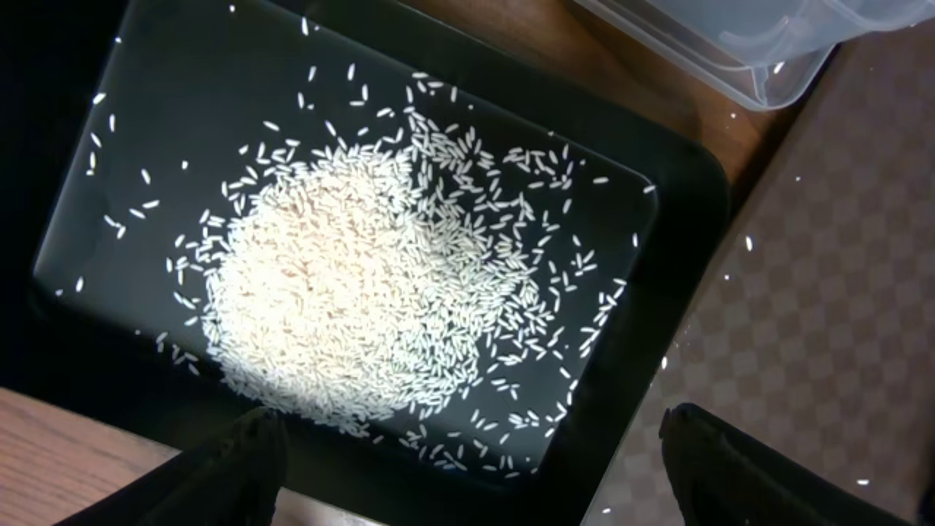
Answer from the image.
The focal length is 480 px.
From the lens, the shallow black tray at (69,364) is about 19.8 centimeters away.
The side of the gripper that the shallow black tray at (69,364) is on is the left.
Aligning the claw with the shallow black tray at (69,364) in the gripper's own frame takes 16.9 centimeters to the left and 5.3 centimeters down.
